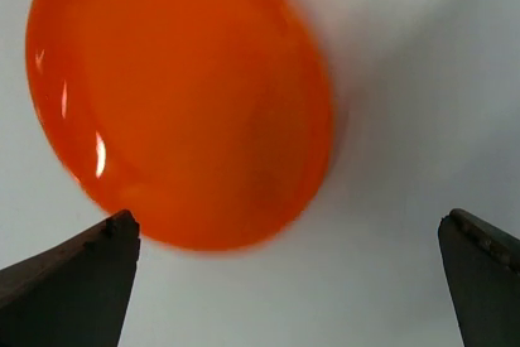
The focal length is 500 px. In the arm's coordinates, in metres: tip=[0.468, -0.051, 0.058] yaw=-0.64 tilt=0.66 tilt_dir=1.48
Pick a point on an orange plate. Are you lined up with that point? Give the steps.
Orange plate: pixel (177, 73)
Where the gripper would land, going straight down: (351, 152)
Offset right in the picture ≈ -0.079 m
Offset up in the picture ≈ 0.031 m
Picture right, in the arm's axes = (cos(yaw), sin(yaw)) = (cos(-0.64), sin(-0.64)) = (0.802, -0.597)
Picture up, in the arm's axes = (-sin(yaw), cos(yaw)) = (0.597, 0.802)
Move = offset right × picture right + offset up × picture up = -0.079 × (0.802, -0.597) + 0.031 × (0.597, 0.802) = (-0.045, 0.072) m
Goal = tip + move = (0.468, -0.051) + (-0.045, 0.072) = (0.423, 0.021) m
Distance to move = √((-0.045)² + 0.072²) = 0.085 m
Lined up (within 0.02 m)? 0.085 ≥ 0.02, so no
